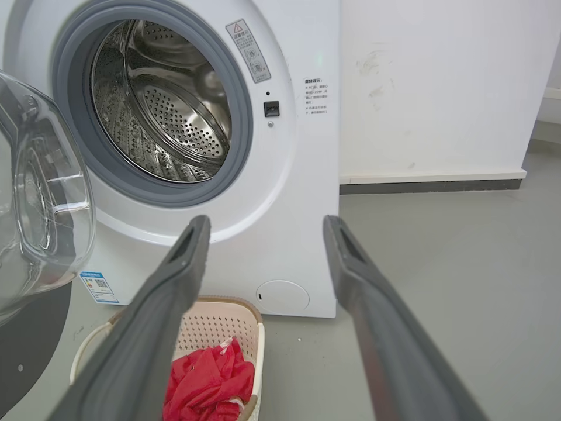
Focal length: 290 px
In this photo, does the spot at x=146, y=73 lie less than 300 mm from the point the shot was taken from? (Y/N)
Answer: N
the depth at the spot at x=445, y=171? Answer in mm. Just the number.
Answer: 1050
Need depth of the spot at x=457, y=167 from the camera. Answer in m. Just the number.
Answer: 1.039
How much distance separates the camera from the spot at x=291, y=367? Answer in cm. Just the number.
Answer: 59.8
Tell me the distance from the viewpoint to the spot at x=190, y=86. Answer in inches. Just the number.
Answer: 31.1
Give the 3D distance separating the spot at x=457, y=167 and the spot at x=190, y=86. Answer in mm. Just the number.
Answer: 921
